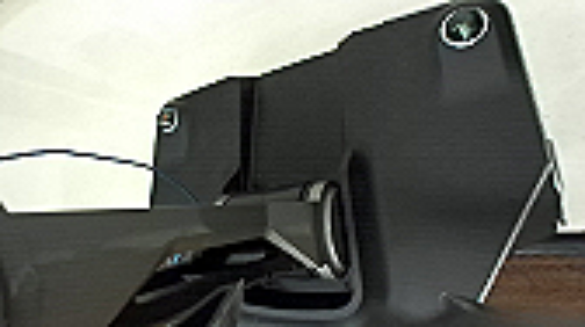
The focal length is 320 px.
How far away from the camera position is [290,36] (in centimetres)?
84.6

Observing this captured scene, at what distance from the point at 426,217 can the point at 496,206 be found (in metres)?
0.07

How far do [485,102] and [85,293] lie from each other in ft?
1.41

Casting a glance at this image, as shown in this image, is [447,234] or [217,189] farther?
[217,189]

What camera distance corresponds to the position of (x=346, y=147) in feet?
1.43

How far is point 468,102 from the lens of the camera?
0.39m

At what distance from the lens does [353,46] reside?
46.7cm

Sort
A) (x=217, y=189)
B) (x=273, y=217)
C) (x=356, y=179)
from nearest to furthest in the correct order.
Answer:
(x=273, y=217) < (x=356, y=179) < (x=217, y=189)

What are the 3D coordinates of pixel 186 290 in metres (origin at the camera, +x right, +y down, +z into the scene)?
(-0.079, 0.095, 0.234)

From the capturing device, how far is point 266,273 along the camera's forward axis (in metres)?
0.33

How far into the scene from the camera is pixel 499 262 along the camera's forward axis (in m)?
0.34

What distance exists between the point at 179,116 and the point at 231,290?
54.6cm

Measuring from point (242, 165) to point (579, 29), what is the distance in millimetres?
644

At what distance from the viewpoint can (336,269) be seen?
366mm

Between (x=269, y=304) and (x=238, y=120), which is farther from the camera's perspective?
(x=238, y=120)

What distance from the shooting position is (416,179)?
1.290 feet

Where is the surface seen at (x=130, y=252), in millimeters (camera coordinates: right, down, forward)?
(-93, 52, 182)

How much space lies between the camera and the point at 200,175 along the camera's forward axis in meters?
0.57

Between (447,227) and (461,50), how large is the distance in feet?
0.74

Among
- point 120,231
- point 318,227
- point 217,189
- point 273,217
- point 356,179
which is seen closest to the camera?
point 120,231

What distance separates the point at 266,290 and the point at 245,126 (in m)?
0.28

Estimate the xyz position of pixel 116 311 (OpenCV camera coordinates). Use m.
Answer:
(-0.097, 0.083, 0.174)
